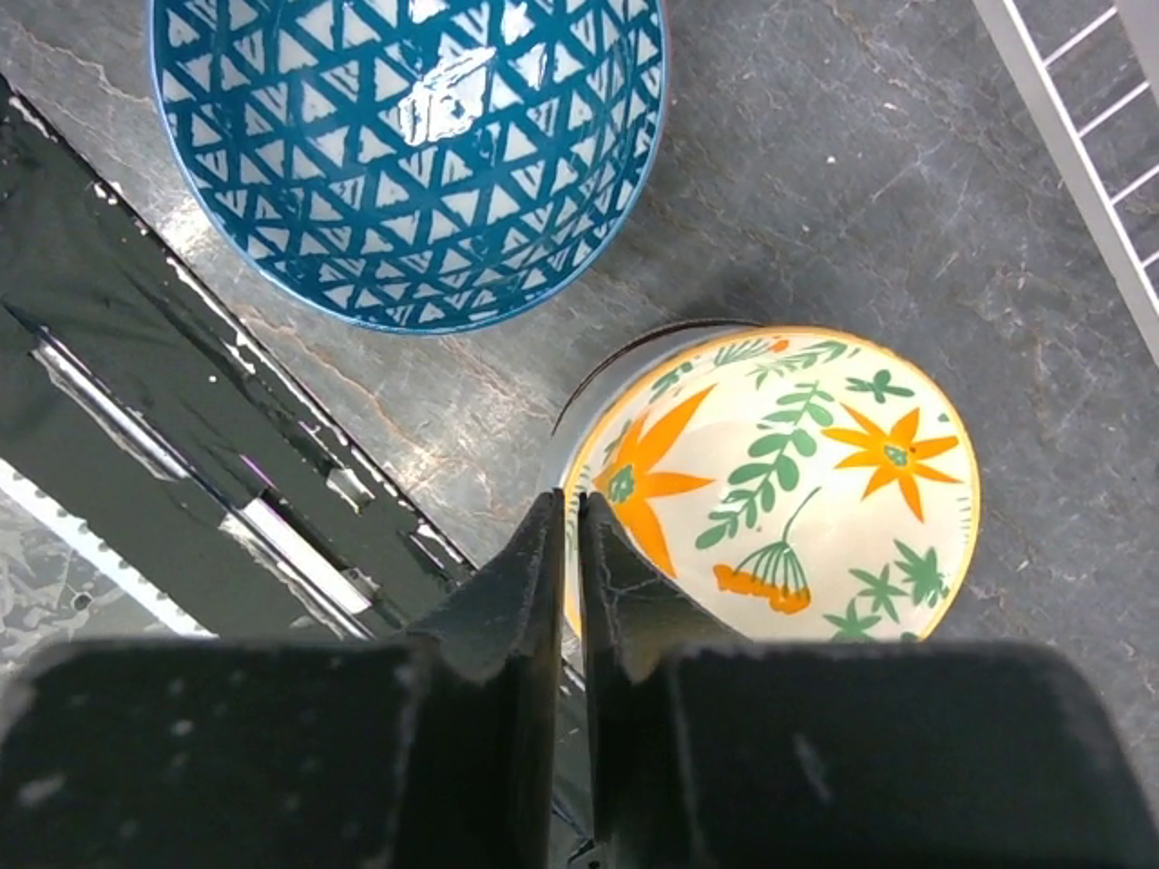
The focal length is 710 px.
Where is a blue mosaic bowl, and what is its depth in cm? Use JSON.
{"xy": [421, 163], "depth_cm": 20.5}
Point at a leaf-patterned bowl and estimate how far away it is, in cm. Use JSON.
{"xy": [786, 469], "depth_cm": 23.7}
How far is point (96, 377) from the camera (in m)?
0.277
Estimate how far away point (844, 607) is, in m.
0.228
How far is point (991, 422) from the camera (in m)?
0.307
